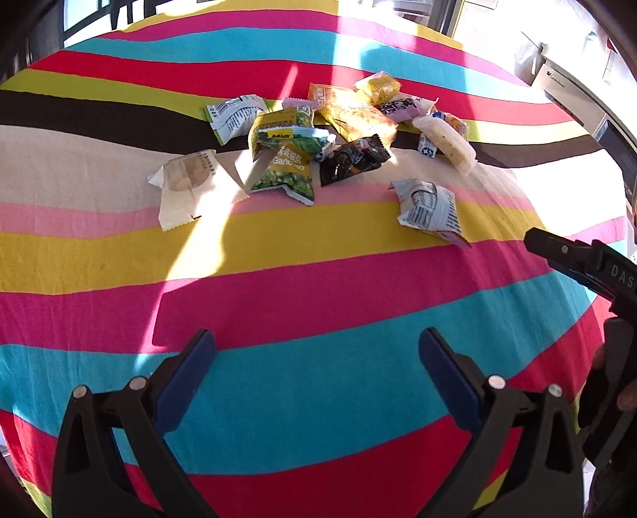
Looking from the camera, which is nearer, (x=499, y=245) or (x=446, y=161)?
(x=499, y=245)

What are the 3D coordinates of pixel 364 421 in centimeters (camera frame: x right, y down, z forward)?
(2.2, 7.7, 10.0)

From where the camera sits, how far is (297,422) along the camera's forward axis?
0.097 m

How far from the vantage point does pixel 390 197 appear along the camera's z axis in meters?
0.187

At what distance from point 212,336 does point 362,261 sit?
9.7 centimetres

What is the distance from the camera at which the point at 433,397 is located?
0.108 metres

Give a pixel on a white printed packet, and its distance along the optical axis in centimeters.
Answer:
(430,209), 15.5 centimeters

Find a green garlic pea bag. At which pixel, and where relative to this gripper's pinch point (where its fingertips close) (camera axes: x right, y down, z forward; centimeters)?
(289, 167), offset (-1.9, -9.8, 2.6)

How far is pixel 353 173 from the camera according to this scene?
17.8 cm

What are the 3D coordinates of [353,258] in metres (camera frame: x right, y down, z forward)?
(0.022, -0.003, 0.150)

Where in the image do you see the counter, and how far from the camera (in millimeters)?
(319, 279), 139 millimeters

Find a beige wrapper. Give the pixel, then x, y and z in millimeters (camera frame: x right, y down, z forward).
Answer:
[187,187], at (-85, -48, 139)

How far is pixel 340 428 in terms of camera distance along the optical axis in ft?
0.318

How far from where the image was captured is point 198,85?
207mm

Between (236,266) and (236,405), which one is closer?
(236,405)

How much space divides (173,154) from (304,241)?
153 millimetres

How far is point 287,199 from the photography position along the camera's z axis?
0.562 ft

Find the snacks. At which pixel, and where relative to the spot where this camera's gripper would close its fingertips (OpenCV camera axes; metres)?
(355, 159), offset (0.028, -0.112, 0.041)

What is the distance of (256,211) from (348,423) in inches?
5.52

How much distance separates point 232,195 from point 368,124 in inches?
5.38

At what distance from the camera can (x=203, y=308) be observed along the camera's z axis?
0.397 ft
